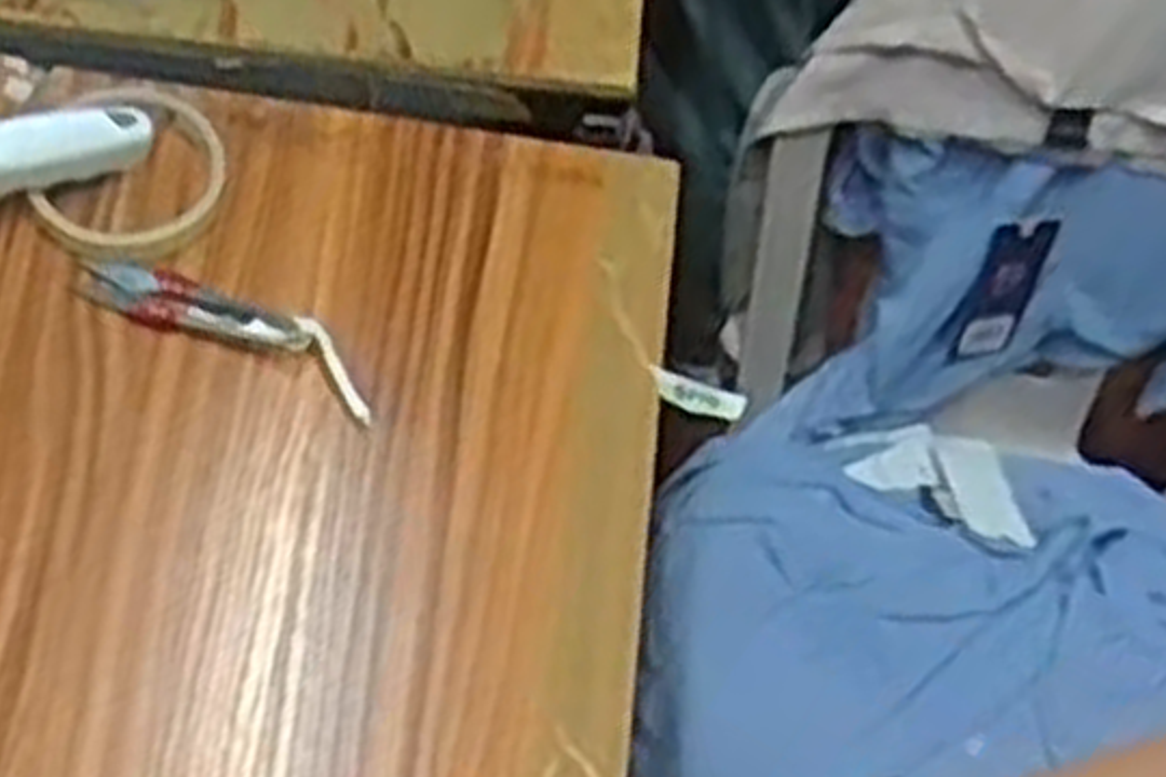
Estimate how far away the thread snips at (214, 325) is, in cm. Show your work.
Opposite edges: (83, 271), (367, 401)
Real size: about 12.7 cm
Size in the image = sqrt((367 - 83)^2 + (401 - 271)^2) = 312 px
Focal length: about 1690 px
Distance = focal length * real size / size in the image = 1690 * 12.7 / 312 = 68.8 cm
